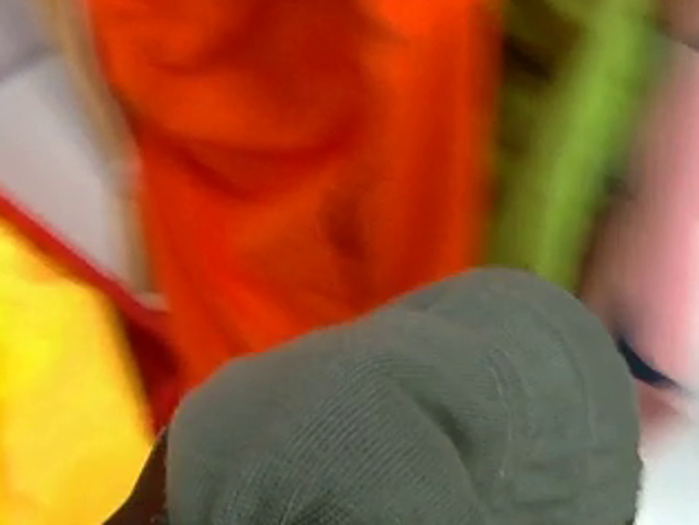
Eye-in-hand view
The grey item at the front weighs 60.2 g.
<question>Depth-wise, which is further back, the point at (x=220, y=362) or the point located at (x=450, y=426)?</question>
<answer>the point at (x=220, y=362)</answer>
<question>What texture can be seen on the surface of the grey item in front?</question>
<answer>It has fine, closely spaced lines like a ribbed or twill weave.</answer>
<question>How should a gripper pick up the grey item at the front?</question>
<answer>Pinch a raised fold firmly and lift slowly so that it doesn't drag the neighbouring items along.</answer>
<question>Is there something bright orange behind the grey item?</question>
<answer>Yes, there is a bright orange fabric-like item behind it.</answer>
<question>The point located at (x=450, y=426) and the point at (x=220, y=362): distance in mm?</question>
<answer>about 422 mm</answer>
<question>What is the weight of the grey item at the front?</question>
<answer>60.2 g</answer>
